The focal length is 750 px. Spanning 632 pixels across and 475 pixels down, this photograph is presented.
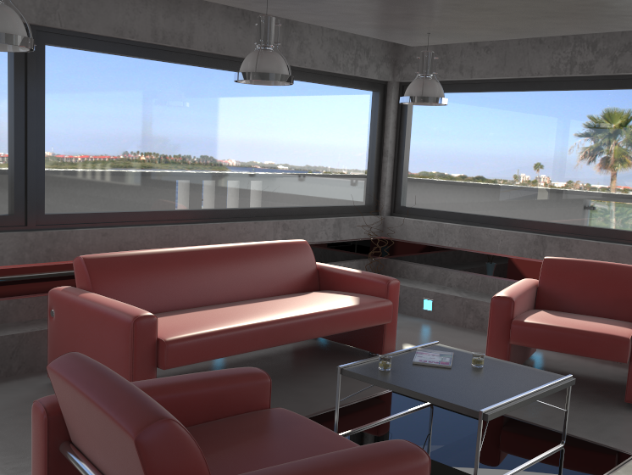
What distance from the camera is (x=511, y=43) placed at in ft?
24.4

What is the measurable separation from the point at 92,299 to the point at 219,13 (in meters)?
3.05

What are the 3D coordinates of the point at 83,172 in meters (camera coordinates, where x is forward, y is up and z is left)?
(5.89, 0.51, 1.84)

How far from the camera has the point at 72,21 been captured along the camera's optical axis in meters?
5.52

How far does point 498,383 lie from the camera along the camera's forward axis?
424 cm

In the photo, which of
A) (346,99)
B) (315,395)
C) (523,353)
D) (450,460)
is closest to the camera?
(450,460)

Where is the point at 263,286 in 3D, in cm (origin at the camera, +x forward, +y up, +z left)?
(605, -39, 42)

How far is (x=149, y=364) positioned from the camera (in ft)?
14.4

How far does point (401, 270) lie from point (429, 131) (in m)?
1.55

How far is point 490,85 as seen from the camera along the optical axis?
777 cm

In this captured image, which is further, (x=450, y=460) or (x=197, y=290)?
(x=197, y=290)

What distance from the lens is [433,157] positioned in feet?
27.3

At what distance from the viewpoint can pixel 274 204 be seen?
7.49 meters

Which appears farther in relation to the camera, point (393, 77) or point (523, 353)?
point (393, 77)

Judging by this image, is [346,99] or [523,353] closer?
[523,353]

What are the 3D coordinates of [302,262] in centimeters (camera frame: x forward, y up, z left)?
(643, -21, 11)

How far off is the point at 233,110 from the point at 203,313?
2.47m

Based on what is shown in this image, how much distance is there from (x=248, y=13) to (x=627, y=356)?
4218 mm

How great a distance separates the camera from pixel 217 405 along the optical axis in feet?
10.5

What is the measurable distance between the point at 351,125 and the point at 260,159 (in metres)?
1.38

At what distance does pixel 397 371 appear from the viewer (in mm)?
4351

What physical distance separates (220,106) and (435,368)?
136 inches

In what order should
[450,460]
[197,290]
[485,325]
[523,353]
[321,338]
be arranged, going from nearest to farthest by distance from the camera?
[450,460] → [197,290] → [523,353] → [321,338] → [485,325]
